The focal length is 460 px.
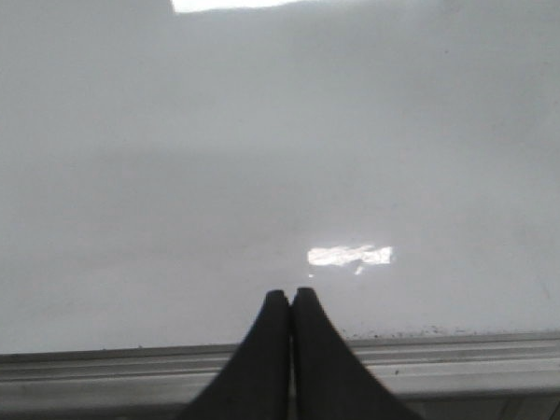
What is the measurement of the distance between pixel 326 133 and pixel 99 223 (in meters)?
0.09

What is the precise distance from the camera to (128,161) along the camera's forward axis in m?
0.18

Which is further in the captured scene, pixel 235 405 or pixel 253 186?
pixel 253 186

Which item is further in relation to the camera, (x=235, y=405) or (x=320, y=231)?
(x=320, y=231)

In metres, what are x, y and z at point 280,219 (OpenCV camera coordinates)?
(0.000, 0.004, 0.177)

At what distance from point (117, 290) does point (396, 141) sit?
0.12 metres

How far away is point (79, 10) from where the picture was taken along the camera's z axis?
0.17 m

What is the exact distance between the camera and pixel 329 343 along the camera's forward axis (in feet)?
0.28

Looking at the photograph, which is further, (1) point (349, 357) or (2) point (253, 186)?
(2) point (253, 186)

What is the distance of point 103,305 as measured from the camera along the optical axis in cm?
17.5

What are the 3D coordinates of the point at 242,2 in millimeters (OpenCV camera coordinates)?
(-14, -80, 175)

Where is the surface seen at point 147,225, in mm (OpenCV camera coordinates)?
(-50, 6, 177)

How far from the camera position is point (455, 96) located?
0.581ft

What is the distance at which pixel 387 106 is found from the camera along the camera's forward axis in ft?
0.58

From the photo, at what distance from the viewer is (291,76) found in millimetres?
177

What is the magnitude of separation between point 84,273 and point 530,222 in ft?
0.56

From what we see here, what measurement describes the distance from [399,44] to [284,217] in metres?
0.08

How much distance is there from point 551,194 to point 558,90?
0.04 meters

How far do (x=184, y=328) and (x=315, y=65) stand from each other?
0.368 ft

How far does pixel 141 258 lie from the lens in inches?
6.94

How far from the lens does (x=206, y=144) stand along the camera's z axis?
177mm
